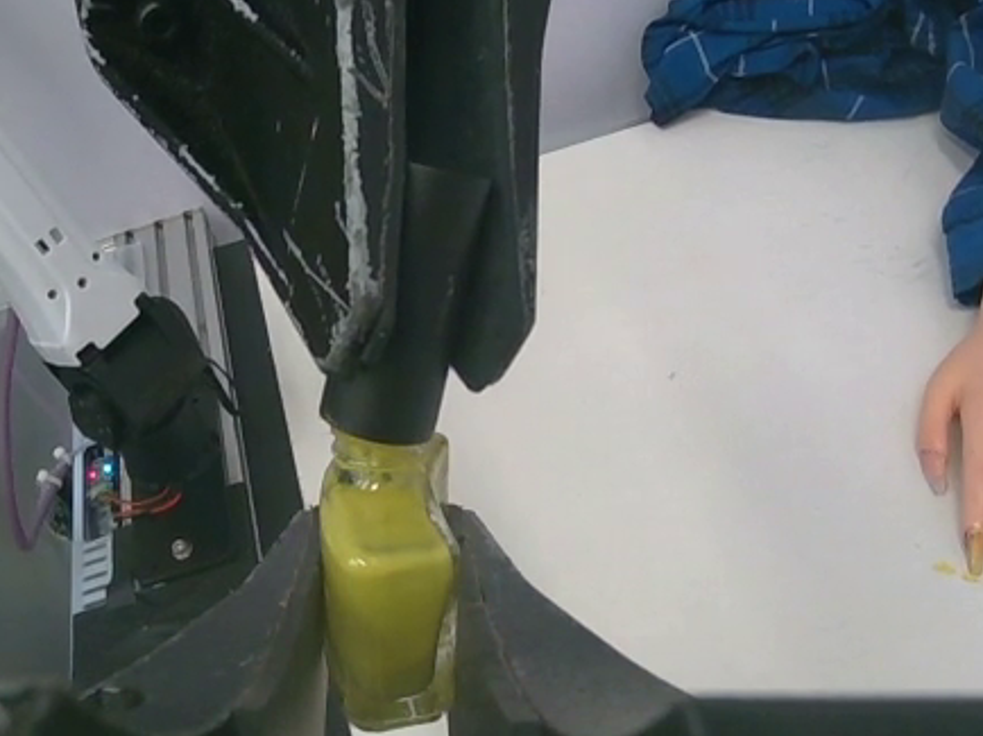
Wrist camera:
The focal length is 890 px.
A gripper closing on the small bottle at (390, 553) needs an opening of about 1.7 centimetres.
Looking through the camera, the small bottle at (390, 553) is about 11.3 centimetres away.
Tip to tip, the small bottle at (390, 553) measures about 3.9 centimetres.
